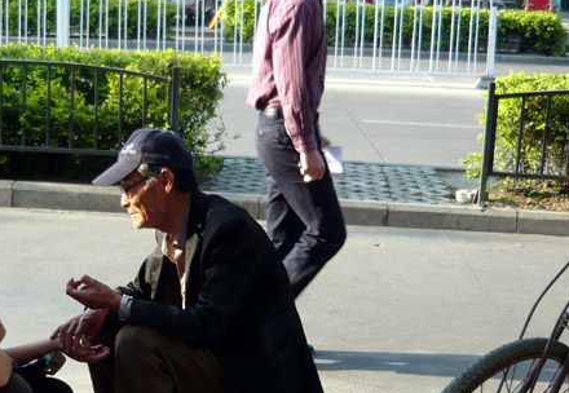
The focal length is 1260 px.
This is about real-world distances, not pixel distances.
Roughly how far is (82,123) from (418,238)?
259 centimetres

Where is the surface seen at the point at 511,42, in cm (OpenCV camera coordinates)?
(480, -328, 2736)

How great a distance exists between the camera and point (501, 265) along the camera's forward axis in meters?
7.99

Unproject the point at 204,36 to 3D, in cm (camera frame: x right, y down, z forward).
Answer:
(-117, -234, 1852)

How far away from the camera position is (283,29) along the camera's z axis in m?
5.74

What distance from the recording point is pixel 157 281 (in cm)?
419

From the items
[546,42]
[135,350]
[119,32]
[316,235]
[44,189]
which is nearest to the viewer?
[135,350]

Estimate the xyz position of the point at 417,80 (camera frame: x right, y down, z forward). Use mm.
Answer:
(1926, -1687, 18672)

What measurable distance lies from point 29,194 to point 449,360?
3886 millimetres

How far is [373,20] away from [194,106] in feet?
31.3

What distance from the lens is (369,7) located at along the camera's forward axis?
1874 centimetres

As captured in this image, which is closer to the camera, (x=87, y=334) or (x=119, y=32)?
(x=87, y=334)

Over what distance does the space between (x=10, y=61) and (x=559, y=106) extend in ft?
13.2

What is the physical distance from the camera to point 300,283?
18.6 ft

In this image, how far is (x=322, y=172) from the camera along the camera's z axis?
221 inches

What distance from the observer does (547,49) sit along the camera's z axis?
27.4 metres

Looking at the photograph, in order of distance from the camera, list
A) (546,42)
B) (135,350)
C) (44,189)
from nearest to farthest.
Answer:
1. (135,350)
2. (44,189)
3. (546,42)

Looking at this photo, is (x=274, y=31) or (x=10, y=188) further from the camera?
(x=10, y=188)

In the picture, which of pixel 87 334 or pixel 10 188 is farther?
pixel 10 188

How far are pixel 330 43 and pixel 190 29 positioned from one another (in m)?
2.33

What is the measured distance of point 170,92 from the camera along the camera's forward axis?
9014 millimetres

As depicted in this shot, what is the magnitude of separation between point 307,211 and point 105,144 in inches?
156

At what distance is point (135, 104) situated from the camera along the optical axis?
9280 mm
